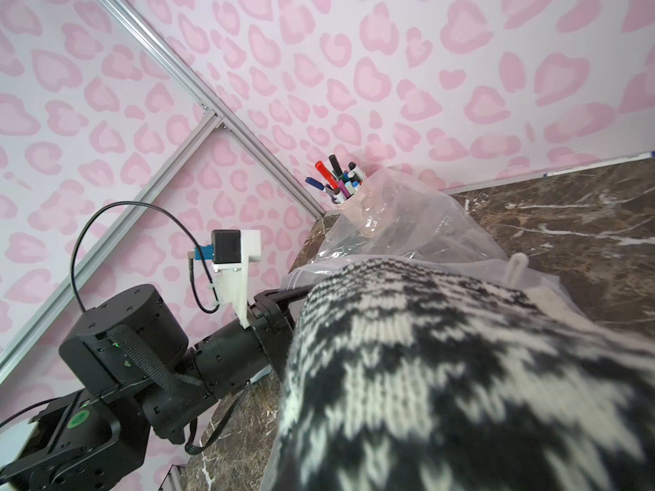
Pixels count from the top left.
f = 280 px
Between the spot at pixel column 32, row 25 and the spot at pixel column 576, row 221, what's closest to the camera?
[A] the spot at pixel column 576, row 221
[B] the spot at pixel column 32, row 25
[A] the spot at pixel column 576, row 221
Who's farther from the camera here, the spot at pixel column 142, row 371 or the spot at pixel column 163, row 199?
[A] the spot at pixel column 163, row 199
[B] the spot at pixel column 142, row 371
[A] the spot at pixel column 163, row 199
Which has the lower depth value, the spot at pixel column 586, row 106 or the spot at pixel column 54, row 146?
[A] the spot at pixel column 586, row 106
[B] the spot at pixel column 54, row 146
[A] the spot at pixel column 586, row 106
distance camera the spot at pixel column 318, row 202
[A] 89.2 cm
[B] 45.3 cm
[A] 89.2 cm
how far is the spot at pixel column 586, row 106 from the spot at pixel column 163, row 199 in real life
[A] 46.0 cm
[B] 79.7 cm
[B] 79.7 cm
Straight-line distance, the spot at pixel column 32, row 25 to the spot at pixel column 54, row 146?
[A] 31.6 cm
[B] 72.2 cm
[C] 47.7 cm
[D] 20.9 cm
[D] 20.9 cm
How far apart are the spot at pixel column 142, row 371 and the spot at pixel column 576, row 221 in real space, point to point?
[A] 21.9 cm
[B] 33.5 cm
[C] 51.3 cm
[D] 14.3 cm
[C] 51.3 cm
